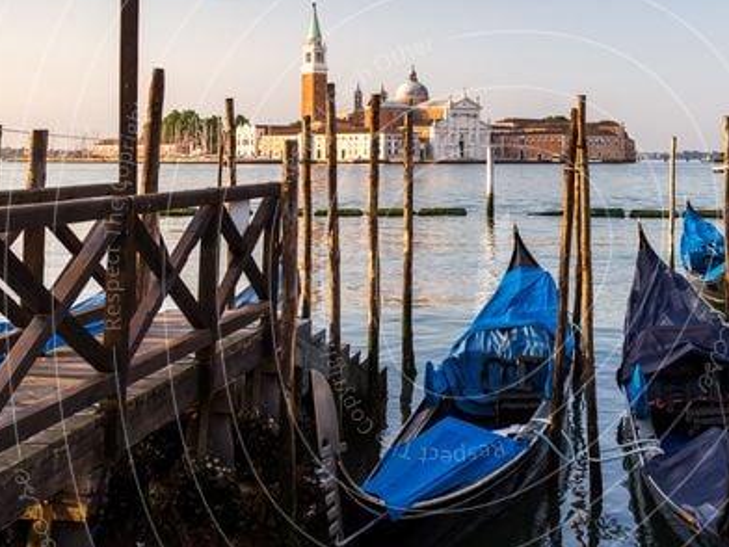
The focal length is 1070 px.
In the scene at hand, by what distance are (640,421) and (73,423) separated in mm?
5028

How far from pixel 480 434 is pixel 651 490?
1291mm

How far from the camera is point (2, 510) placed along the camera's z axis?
4.27m

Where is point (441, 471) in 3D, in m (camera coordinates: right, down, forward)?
(0.50, 1.28, 6.85)

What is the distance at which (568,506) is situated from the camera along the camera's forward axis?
28.1 ft

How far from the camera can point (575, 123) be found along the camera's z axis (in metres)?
9.50

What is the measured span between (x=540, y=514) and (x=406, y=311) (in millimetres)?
4630

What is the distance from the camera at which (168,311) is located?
8687mm

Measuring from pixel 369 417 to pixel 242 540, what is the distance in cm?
415

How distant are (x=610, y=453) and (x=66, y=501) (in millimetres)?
6183

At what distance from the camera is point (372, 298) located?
11704 mm

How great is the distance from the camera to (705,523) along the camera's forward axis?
19.0ft

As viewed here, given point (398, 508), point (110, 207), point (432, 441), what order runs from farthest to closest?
point (432, 441)
point (398, 508)
point (110, 207)

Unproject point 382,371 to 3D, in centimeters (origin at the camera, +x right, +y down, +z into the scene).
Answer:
(21, 115, 1262)

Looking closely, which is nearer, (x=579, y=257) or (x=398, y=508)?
(x=398, y=508)

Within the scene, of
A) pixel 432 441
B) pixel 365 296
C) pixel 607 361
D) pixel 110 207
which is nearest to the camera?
pixel 110 207

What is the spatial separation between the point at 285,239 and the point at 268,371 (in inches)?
42.9

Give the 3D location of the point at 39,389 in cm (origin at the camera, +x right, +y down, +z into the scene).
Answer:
(-156, 57, 537)

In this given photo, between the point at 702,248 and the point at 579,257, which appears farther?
the point at 702,248

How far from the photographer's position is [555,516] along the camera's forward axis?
832 cm

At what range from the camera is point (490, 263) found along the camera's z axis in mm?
29005

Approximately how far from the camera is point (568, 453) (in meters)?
9.91

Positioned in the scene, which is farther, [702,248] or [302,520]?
[702,248]
